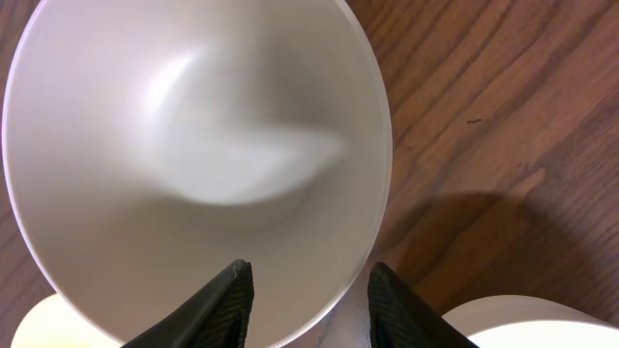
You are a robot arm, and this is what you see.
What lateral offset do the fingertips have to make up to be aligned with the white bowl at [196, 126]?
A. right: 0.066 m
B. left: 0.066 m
B. left: 0.066 m
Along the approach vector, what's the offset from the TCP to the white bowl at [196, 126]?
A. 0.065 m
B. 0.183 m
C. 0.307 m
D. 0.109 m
D. 0.109 m
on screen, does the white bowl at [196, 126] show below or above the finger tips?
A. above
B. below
A. above
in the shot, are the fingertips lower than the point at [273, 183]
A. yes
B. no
A. yes
